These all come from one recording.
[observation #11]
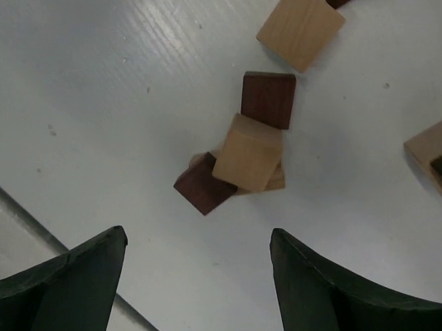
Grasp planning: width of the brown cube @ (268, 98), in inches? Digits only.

1.1

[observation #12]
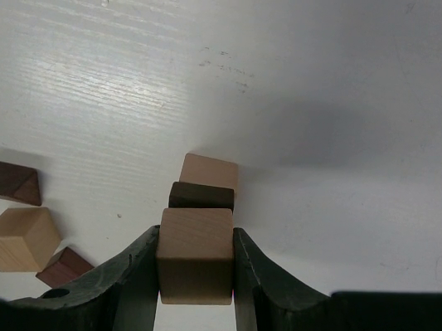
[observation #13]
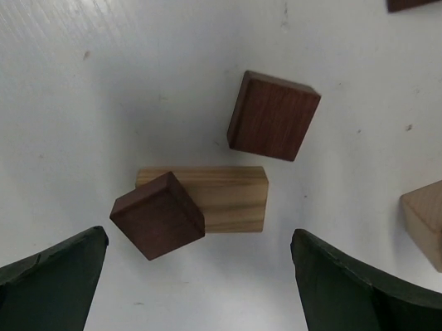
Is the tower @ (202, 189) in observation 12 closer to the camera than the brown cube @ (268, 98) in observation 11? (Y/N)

Y

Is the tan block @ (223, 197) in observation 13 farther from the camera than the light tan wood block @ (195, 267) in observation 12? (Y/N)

Y

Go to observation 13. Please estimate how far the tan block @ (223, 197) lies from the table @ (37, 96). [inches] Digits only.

3.5

